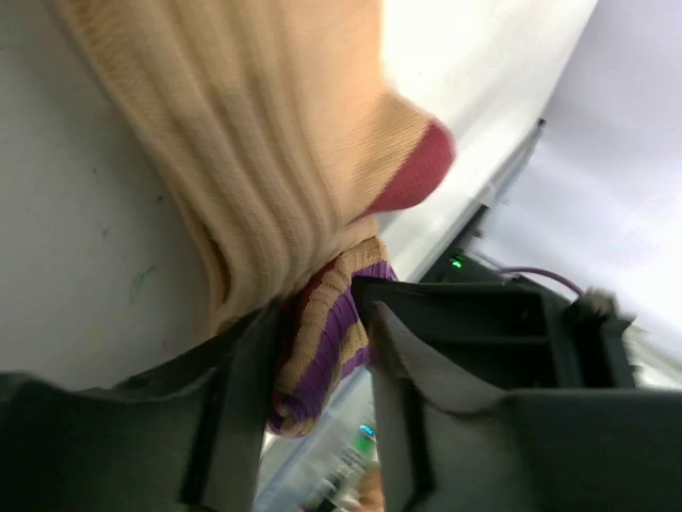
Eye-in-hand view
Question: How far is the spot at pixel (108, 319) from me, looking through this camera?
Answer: 9.4 cm.

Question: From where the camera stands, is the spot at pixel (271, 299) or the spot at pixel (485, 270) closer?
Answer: The spot at pixel (271, 299).

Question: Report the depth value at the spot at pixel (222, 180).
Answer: 9.1 cm.

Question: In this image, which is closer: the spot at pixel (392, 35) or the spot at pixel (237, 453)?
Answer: The spot at pixel (237, 453).

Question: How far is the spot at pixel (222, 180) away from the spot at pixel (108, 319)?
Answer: 4.1 cm.

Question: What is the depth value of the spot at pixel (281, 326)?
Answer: 14.7 cm.

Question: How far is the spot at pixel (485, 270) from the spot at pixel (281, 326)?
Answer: 33.0 cm.

